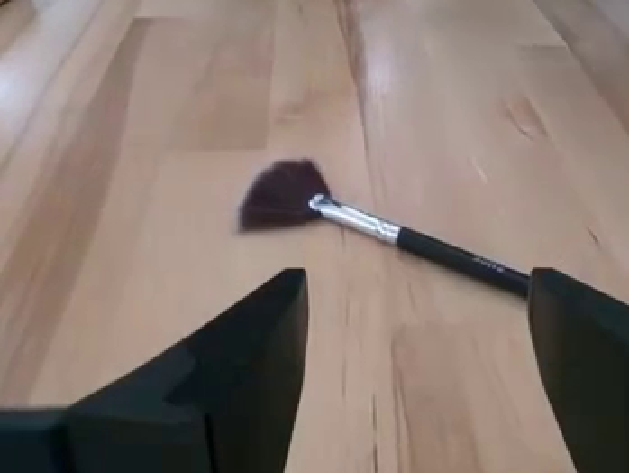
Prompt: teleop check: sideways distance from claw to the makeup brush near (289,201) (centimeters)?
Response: The lateral offset of the makeup brush near (289,201) from the gripper fingertips is 4.4 cm to the left.

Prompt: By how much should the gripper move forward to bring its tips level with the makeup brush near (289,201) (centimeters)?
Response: Counting only the direction the gripper points, the makeup brush near (289,201) is ahead of the jaw tips by 13.1 cm.

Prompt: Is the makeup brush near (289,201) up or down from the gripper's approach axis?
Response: In the end effector's frame, pointing straight at the makeup brush near (289,201) requires the gripper to move down.

